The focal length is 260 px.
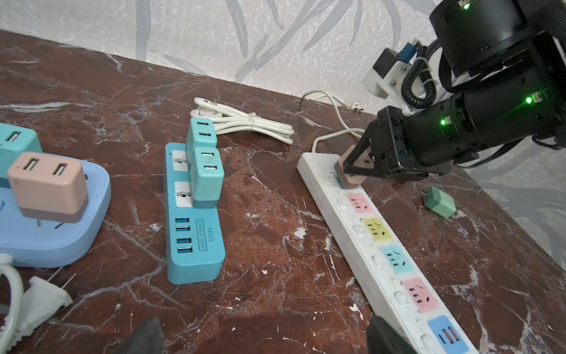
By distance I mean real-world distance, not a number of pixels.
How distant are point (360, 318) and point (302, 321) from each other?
0.233 feet

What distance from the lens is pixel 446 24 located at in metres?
0.234

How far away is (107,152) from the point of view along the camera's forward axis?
1.011 ft

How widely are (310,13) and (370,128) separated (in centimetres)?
37.0

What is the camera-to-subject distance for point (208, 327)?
0.727 ft

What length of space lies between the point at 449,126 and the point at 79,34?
1.975 ft

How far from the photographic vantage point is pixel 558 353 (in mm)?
374

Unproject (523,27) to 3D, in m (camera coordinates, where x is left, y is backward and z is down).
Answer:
(-0.179, -0.212, -0.104)

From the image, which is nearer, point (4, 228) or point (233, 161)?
point (4, 228)

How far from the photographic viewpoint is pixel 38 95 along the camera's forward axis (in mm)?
328

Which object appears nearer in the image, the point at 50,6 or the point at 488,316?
the point at 488,316

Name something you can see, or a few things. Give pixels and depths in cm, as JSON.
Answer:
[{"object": "marble table", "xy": [276, 274], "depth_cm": 28.4}, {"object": "teal strip", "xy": [195, 242], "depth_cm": 23.7}]

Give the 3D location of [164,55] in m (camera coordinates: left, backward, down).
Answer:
(0.246, -0.528, -0.233)

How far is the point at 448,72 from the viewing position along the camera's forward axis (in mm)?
263

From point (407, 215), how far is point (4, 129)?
52.1 centimetres

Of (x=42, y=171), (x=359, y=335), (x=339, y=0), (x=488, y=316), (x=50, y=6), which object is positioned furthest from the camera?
(x=339, y=0)

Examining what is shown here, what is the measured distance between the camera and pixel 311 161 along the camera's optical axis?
1.351 ft

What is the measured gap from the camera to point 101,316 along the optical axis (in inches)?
7.68
